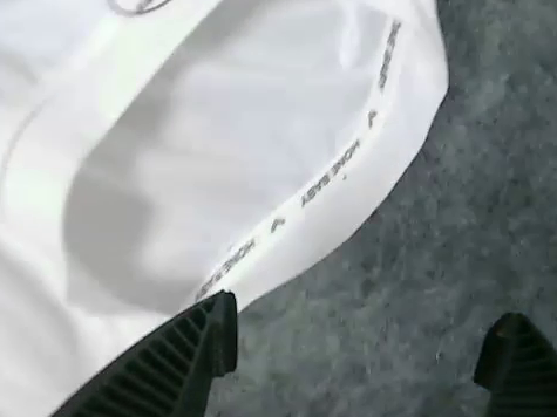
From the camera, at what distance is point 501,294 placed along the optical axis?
0.205 metres

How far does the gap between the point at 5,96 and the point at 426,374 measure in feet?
0.596

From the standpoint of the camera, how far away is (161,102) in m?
0.171

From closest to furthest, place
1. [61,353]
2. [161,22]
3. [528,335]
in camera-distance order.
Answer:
[528,335], [161,22], [61,353]

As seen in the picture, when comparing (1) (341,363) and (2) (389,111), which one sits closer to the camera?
(2) (389,111)

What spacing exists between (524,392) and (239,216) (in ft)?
0.365

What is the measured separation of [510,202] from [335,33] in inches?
3.51

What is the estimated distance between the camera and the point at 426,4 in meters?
0.172

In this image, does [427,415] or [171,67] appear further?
[427,415]

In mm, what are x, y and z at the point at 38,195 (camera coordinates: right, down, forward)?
(-78, -4, 173)

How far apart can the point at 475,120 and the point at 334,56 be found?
0.180ft

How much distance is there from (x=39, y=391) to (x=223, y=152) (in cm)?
11.0

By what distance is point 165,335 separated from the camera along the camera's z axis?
0.358 feet

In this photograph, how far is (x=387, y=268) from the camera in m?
0.196

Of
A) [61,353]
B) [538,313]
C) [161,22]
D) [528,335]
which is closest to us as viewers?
[528,335]

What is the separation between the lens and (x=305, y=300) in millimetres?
195

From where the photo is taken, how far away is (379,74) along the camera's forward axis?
0.177 meters

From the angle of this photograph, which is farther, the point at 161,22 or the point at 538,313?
the point at 538,313

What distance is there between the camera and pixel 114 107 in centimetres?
16.9

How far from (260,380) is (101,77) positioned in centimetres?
12.3

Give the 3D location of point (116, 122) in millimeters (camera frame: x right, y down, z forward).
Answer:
(-52, -28, 171)

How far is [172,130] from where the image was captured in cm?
17.4

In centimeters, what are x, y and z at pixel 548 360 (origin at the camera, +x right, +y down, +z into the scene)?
(5.2, 2.9, 10.1)
